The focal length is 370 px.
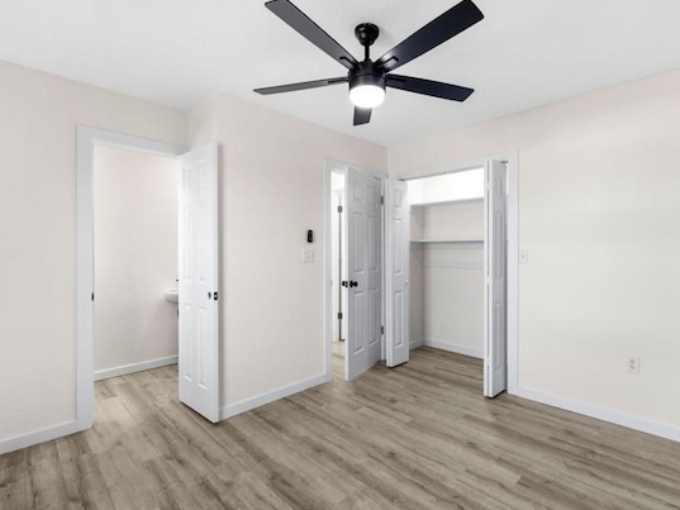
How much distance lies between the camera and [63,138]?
8.98 ft

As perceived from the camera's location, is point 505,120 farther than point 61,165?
Yes

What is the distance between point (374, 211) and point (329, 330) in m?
1.38

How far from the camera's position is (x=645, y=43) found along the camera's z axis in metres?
2.11

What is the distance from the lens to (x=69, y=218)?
2750mm

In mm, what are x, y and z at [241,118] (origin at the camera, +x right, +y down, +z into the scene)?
(-796, -1113, 3076)

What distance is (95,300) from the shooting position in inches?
152

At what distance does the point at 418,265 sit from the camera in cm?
482

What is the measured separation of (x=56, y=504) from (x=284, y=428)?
1.30m

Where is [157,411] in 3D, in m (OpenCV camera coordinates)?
(-1.47, 1.28, 3.07)

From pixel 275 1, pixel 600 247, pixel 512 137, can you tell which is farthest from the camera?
pixel 512 137

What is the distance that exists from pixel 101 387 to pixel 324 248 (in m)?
2.48

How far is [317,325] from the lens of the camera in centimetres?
361

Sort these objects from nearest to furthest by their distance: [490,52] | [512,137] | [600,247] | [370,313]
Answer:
[490,52], [600,247], [512,137], [370,313]

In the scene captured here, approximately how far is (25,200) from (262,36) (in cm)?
192

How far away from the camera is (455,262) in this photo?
14.8 ft

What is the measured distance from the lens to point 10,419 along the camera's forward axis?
99.4 inches

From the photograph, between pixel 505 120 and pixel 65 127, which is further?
pixel 505 120

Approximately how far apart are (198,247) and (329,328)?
4.81ft

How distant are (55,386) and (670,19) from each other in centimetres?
442

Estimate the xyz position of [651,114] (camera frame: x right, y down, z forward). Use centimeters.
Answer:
(222, -100, 250)

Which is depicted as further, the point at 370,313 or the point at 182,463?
the point at 370,313

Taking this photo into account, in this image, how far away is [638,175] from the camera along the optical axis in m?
2.55
